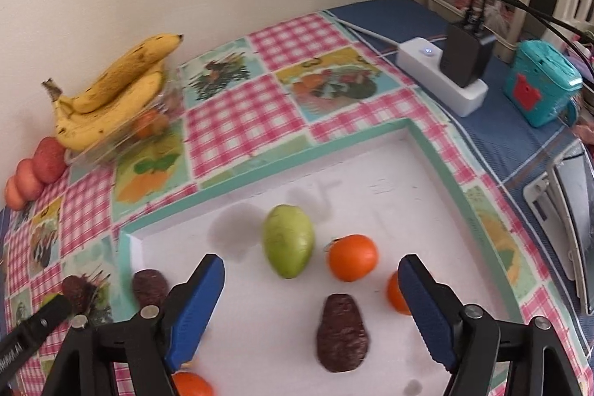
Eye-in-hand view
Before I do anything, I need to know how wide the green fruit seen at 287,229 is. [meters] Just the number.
0.036

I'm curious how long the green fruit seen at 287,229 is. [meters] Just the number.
0.052

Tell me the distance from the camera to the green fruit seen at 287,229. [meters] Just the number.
0.178

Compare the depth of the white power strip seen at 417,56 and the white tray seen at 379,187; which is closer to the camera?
white tray

